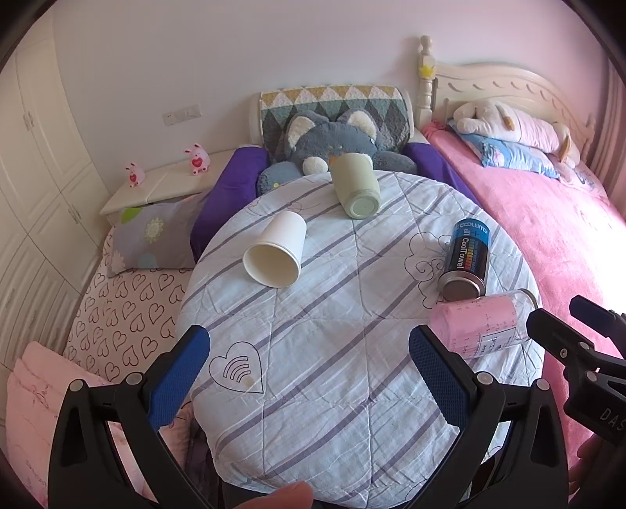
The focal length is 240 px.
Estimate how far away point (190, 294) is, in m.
0.328
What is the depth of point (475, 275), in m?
0.226
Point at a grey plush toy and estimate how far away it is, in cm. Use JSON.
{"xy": [313, 140], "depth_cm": 87.5}
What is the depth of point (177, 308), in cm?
81.7
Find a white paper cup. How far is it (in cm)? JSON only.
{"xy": [272, 260], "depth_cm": 30.3}
